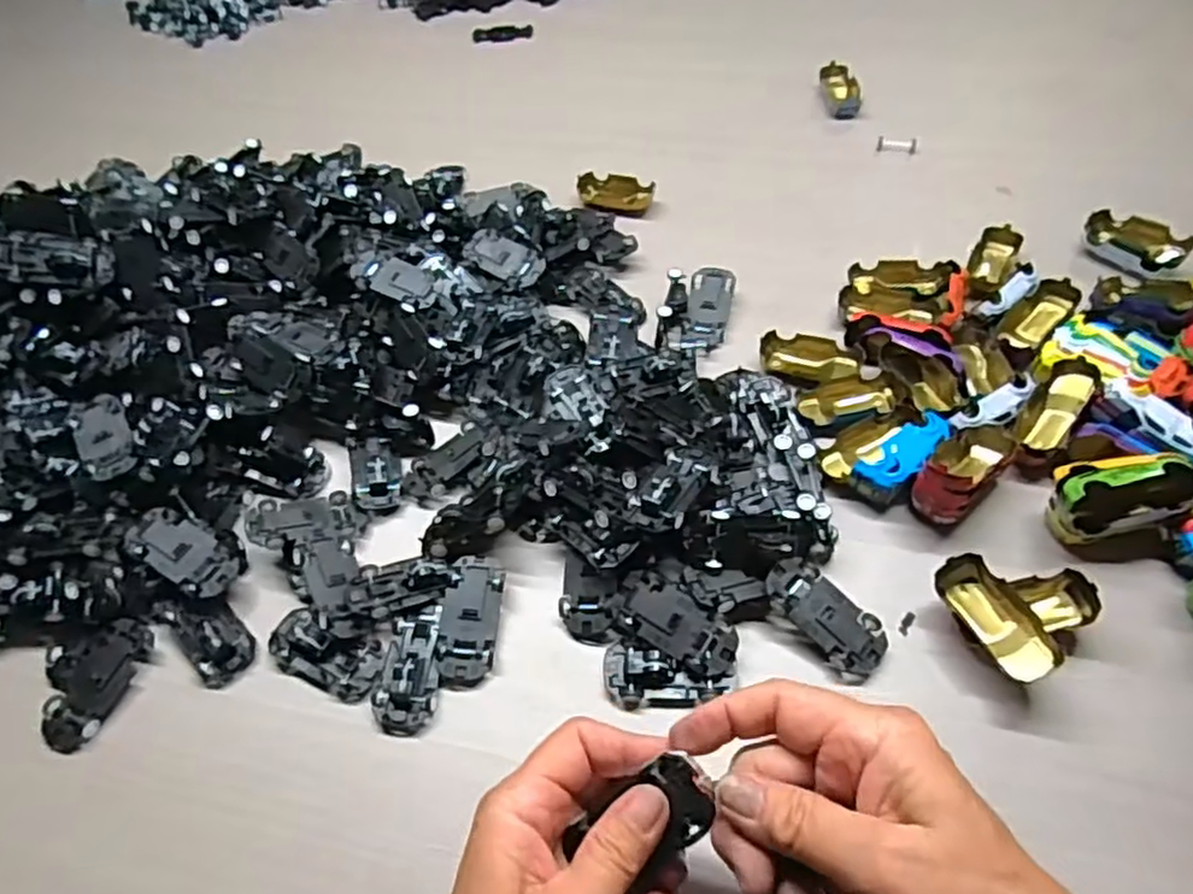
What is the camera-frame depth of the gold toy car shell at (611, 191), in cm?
62.1
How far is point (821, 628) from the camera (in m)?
0.382
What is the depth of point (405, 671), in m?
0.381
